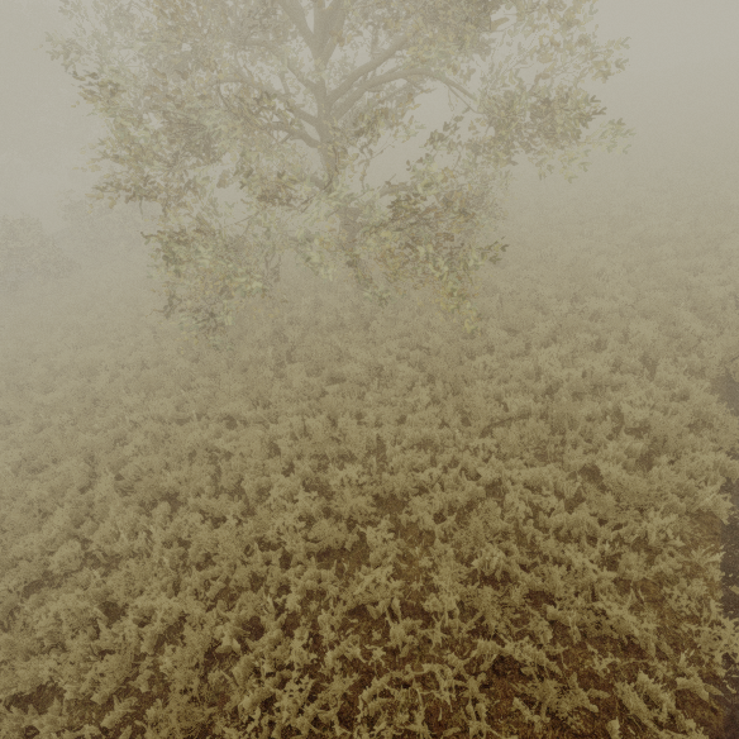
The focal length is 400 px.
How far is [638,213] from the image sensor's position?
14.3m

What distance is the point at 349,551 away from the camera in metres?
6.76

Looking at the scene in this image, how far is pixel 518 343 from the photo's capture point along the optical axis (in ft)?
32.0

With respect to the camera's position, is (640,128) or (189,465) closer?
(189,465)

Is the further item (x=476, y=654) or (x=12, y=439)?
(x=12, y=439)

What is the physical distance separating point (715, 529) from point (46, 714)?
9.77 m

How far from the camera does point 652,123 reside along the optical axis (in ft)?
74.8

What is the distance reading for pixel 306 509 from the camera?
718 cm

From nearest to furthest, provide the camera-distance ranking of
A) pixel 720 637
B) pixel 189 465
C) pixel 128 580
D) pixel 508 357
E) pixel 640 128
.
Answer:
pixel 720 637
pixel 128 580
pixel 189 465
pixel 508 357
pixel 640 128

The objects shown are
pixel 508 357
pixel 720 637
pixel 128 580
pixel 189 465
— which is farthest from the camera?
pixel 508 357

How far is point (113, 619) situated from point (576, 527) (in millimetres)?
7506

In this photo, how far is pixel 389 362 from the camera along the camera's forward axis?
9938 mm

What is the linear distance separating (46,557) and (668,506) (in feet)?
34.3

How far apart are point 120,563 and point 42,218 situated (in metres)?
31.8

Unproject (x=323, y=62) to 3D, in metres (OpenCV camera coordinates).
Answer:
(-1.03, -6.84, 8.84)

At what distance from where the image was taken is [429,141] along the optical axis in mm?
7951

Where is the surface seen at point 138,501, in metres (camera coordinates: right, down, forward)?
(-4.63, 2.64, 8.17)

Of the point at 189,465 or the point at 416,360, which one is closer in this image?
the point at 189,465

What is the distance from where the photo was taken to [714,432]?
745cm

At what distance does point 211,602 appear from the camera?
6429 millimetres

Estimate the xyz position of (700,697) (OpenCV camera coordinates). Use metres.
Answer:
(3.84, 3.81, 4.82)

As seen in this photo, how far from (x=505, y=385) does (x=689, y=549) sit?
3.98m

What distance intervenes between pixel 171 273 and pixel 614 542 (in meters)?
9.17
